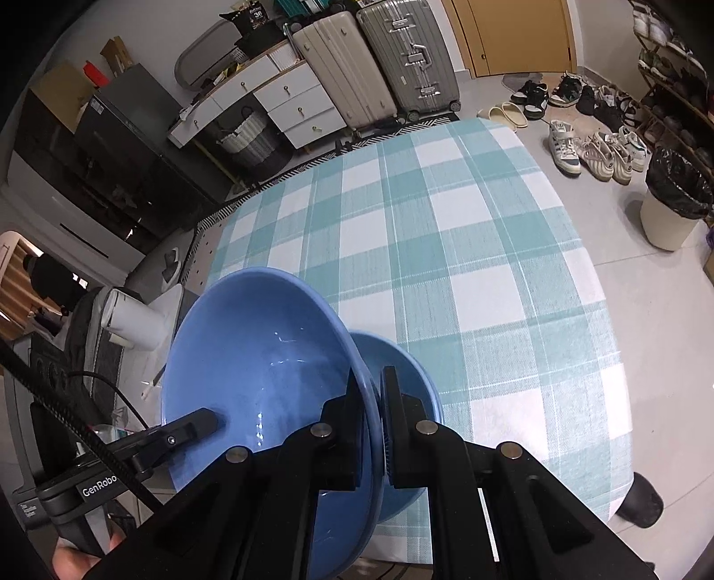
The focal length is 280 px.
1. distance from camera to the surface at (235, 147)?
51.3 inches
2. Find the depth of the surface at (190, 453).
5.6 inches
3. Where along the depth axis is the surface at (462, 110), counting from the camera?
45.4 inches
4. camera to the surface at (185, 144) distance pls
47.3 inches
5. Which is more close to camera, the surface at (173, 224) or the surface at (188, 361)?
The surface at (188, 361)
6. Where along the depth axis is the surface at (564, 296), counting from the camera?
10.1 inches
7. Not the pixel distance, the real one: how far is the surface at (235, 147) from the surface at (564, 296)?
69.4 inches
